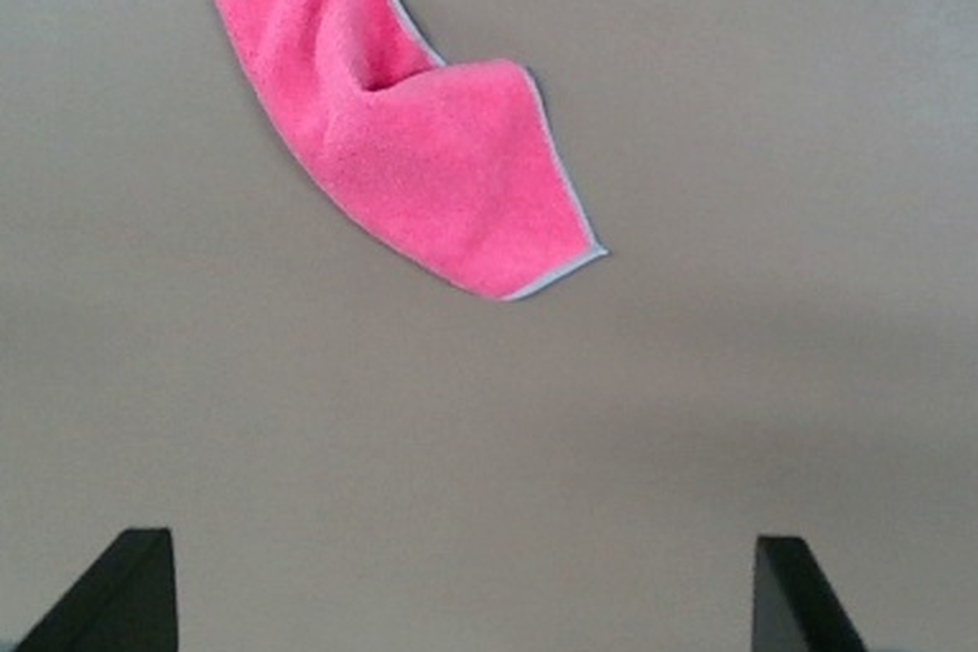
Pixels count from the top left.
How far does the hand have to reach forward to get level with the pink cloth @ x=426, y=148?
About 0.39 m.
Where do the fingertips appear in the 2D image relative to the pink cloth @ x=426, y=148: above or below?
In the 2D image, the fingertips are below the pink cloth @ x=426, y=148.
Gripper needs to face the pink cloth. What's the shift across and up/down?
It needs 0.05 m to the left and 0.04 m up.
